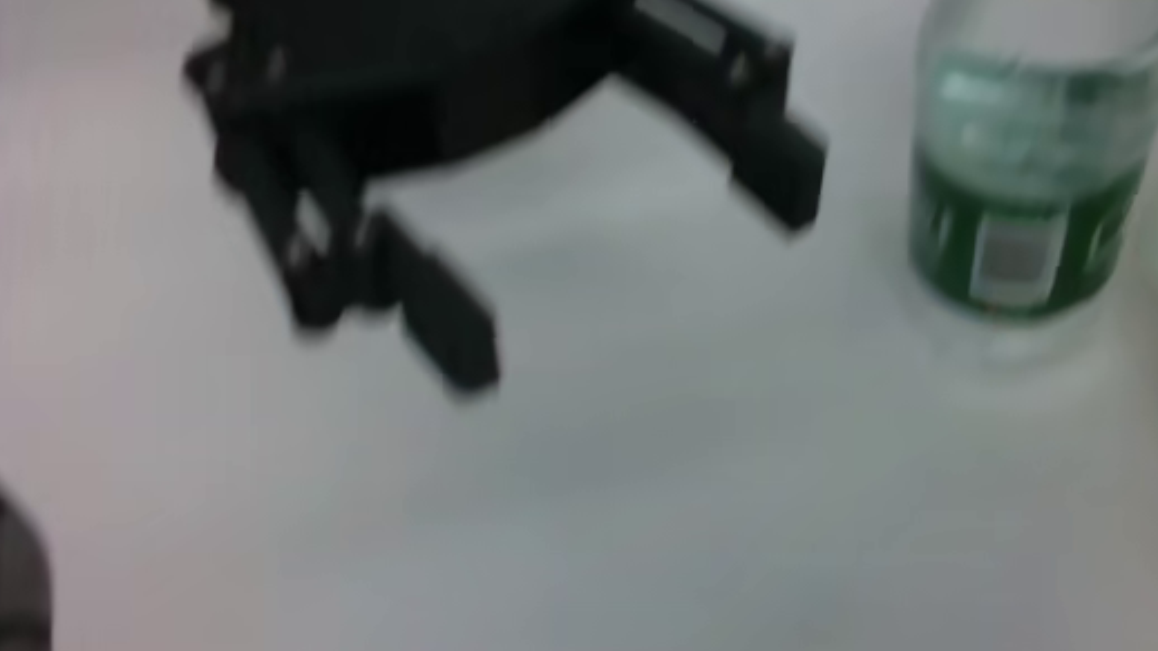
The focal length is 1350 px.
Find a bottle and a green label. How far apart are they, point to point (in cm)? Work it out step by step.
Bottle: pixel (1054, 21), depth ~ 29.3 cm
Green label: pixel (1009, 260), depth ~ 34.6 cm
Difference in the image plane ~ 4.7 cm
Depth difference = 34.6 - 29.3 = 5.3 cm
Distance = sqrt(difference in the image plane**2 + depth difference**2) = sqrt(4.7**2 + 5.3**2) = 7.1 cm
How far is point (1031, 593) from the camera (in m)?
0.357
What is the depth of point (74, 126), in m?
0.484
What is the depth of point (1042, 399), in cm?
39.0
